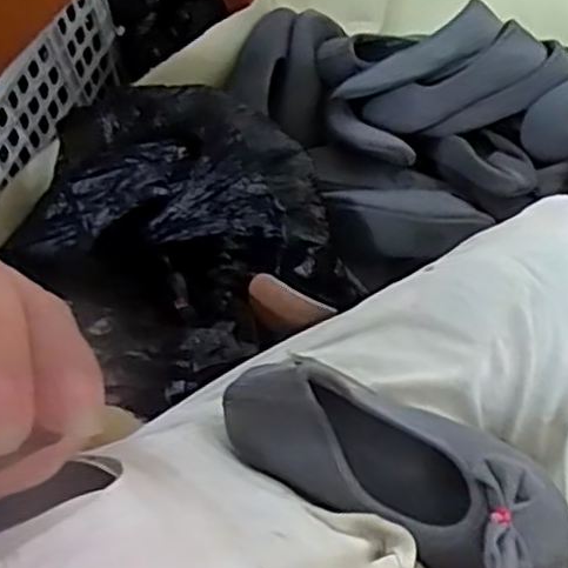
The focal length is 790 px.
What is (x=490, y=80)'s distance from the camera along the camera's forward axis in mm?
964

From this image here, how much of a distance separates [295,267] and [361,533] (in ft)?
1.399

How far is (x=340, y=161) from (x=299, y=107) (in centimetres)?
12.0

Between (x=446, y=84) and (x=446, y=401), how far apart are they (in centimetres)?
53.5

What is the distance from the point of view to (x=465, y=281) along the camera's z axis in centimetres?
59.1

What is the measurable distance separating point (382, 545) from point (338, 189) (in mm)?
514

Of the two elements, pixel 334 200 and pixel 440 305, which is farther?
pixel 334 200

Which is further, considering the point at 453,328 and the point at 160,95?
the point at 160,95

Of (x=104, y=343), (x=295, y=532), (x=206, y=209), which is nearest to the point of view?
(x=295, y=532)

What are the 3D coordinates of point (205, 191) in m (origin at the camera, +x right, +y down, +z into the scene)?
(-0.087, -0.105, 0.883)

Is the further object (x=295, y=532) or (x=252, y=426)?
(x=252, y=426)

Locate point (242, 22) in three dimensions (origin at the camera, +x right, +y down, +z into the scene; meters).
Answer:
(-0.055, -0.351, 1.038)

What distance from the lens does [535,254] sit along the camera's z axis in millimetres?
598

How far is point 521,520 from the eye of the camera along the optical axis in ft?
1.673

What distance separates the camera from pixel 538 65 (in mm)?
949

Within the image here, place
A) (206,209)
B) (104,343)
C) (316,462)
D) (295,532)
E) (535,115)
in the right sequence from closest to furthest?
1. (295,532)
2. (316,462)
3. (104,343)
4. (206,209)
5. (535,115)

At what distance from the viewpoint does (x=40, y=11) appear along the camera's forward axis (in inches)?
28.13

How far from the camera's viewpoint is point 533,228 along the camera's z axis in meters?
0.638

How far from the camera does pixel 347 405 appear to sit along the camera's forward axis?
535 millimetres

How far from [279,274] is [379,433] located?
0.361 m

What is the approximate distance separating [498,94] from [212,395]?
58.6cm

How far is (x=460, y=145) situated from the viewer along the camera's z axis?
3.160 feet

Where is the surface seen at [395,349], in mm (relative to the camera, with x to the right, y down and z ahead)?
(82, 47, 578)
